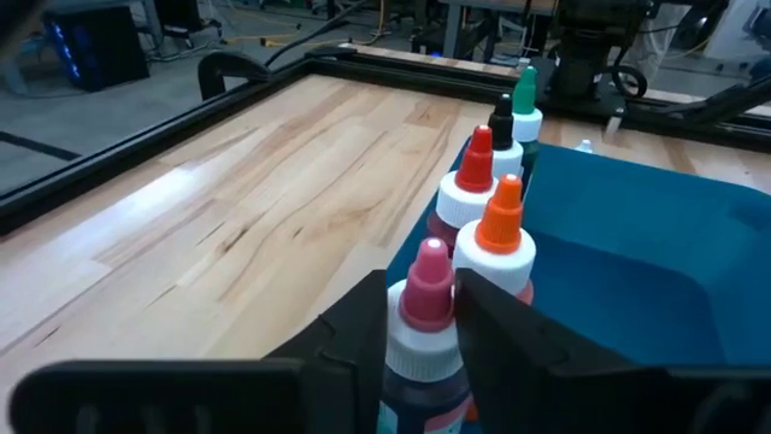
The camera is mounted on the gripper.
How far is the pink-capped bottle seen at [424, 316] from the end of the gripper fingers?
It measures 1.2 centimeters.
